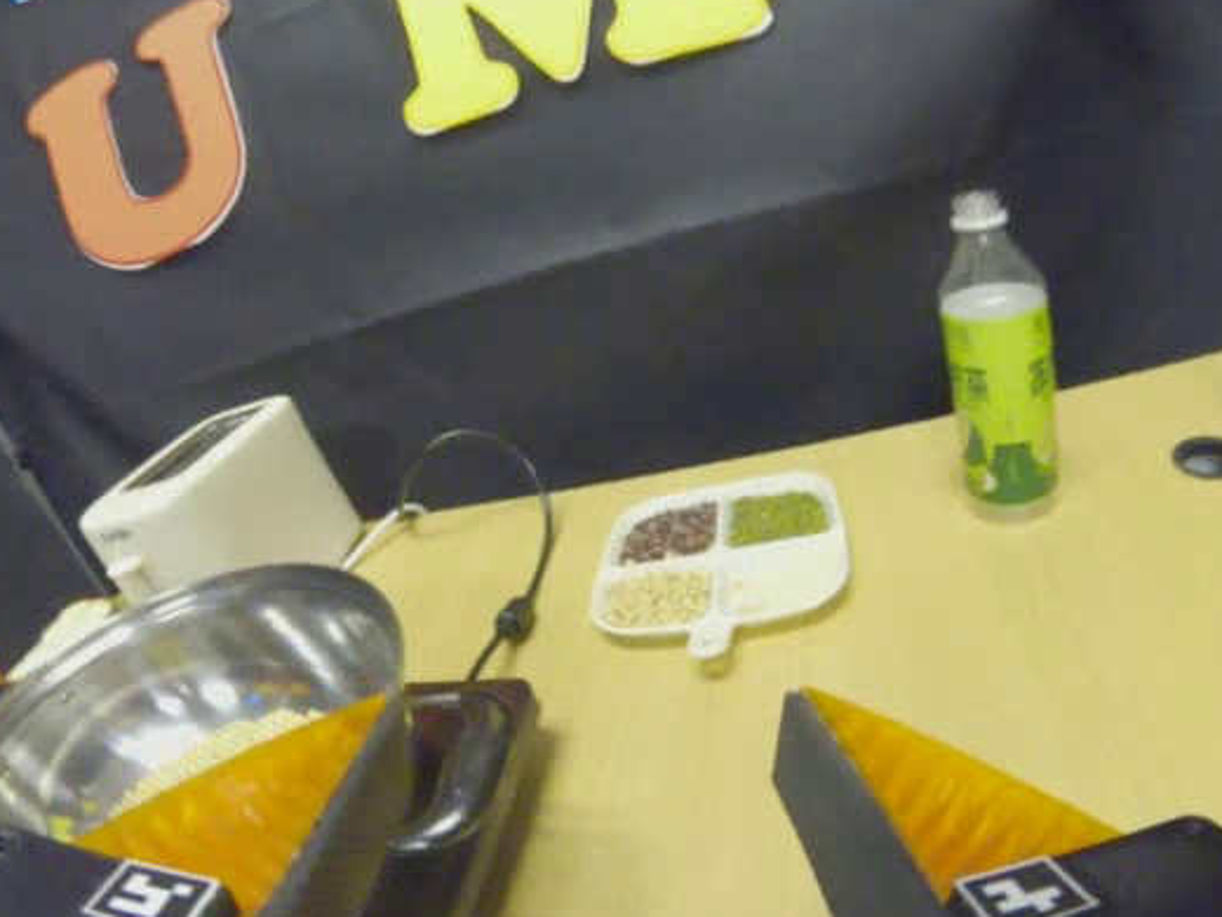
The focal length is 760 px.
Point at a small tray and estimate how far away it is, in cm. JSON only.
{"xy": [767, 581], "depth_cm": 43.1}
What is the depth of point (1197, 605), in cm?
27.2
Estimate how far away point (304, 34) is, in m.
0.65
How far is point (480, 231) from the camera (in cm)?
69.6
